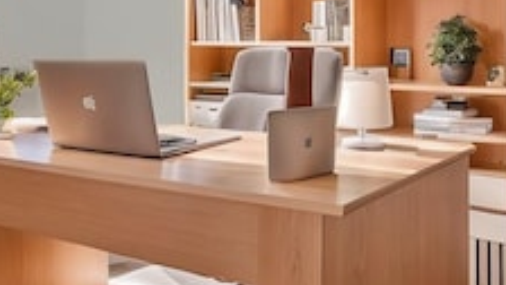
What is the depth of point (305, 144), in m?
1.566
